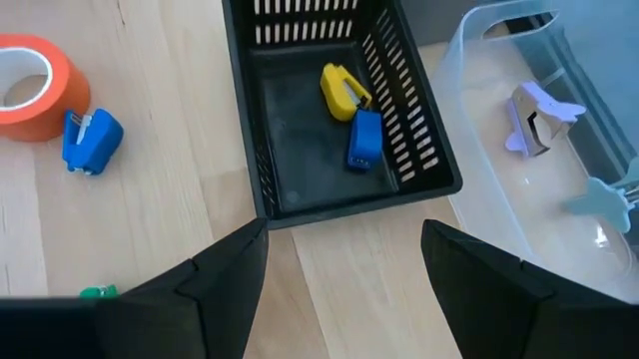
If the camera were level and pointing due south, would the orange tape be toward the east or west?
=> east
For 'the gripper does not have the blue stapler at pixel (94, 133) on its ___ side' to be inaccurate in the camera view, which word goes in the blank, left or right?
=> left
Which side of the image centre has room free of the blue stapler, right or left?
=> right
